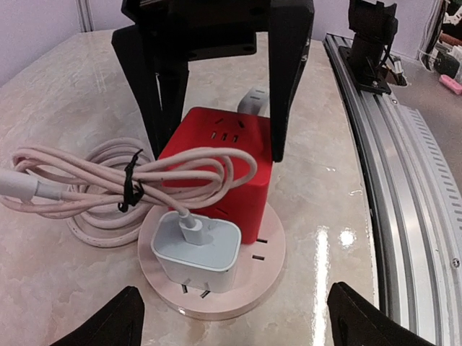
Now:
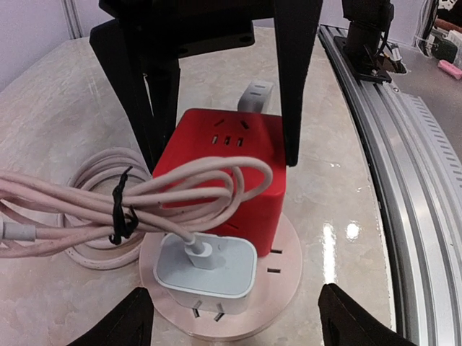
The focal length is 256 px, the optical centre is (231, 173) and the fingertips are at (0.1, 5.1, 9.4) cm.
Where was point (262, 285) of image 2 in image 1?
[247, 269]
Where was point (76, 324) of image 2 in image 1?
[80, 302]
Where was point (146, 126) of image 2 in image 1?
[155, 119]
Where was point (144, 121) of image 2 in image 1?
[154, 114]
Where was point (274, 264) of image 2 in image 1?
[259, 252]
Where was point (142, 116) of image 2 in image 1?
[152, 110]
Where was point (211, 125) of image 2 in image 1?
[212, 123]
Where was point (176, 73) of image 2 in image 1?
[185, 75]
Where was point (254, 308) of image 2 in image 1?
[238, 289]
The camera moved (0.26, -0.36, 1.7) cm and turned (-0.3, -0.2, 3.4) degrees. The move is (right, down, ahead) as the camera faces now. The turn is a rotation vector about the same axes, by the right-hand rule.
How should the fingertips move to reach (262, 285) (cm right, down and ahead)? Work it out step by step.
In image 1: (247, 269)
Lens distortion: too large to triangulate
Estimated depth ~ 13.8 cm
Right of the camera ~ 1.8 cm
Down from the camera ~ 6.5 cm
Offset = (right, down, depth) - fingertips = (1.8, 6.5, 13.8) - (0.1, 5.1, 9.4) = (1.7, 1.4, 4.4) cm
Between the fingers? no
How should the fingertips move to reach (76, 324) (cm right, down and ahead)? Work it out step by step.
In image 1: (80, 302)
Lens distortion: too large to triangulate
Estimated depth ~ 13.5 cm
Right of the camera ~ -10.9 cm
Down from the camera ~ 10.7 cm
Offset = (right, down, depth) - fingertips = (-10.9, 10.7, 13.5) - (0.1, 5.1, 9.4) = (-11.0, 5.6, 4.1) cm
Between the fingers? no
